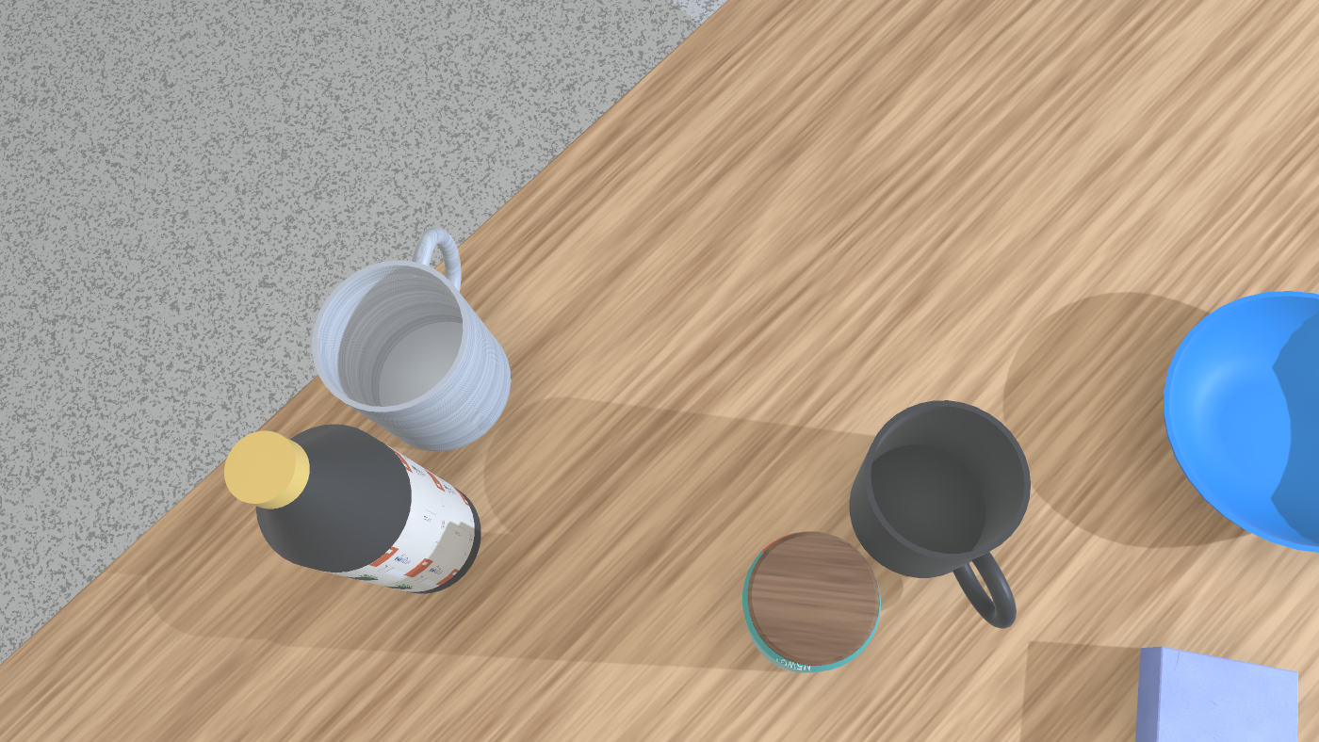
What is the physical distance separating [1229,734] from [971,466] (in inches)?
7.16

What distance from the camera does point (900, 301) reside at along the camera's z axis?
0.62 m

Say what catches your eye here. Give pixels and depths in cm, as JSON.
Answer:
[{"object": "mug", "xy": [411, 348], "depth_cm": 63.4}, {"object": "jar", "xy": [810, 602], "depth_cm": 43.6}]

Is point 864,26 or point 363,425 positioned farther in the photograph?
point 864,26

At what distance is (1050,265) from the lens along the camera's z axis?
24.16 inches

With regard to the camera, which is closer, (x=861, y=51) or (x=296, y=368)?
(x=861, y=51)

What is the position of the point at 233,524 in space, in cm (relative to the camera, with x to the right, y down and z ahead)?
(-26.4, 9.5, 61.6)

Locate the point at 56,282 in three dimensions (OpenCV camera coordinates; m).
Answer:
(-0.904, -0.132, 1.488)

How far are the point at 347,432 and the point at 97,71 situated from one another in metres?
1.46

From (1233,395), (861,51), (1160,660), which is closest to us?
(1160,660)

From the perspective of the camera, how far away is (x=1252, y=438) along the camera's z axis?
1.862ft

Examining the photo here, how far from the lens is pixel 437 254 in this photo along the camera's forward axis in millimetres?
1440

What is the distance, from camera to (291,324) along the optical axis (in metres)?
1.43

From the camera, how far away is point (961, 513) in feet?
1.87

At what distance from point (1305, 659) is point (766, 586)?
1.051 ft

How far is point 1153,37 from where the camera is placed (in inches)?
25.70

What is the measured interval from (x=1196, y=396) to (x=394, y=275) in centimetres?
46.5

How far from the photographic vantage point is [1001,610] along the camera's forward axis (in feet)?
1.60
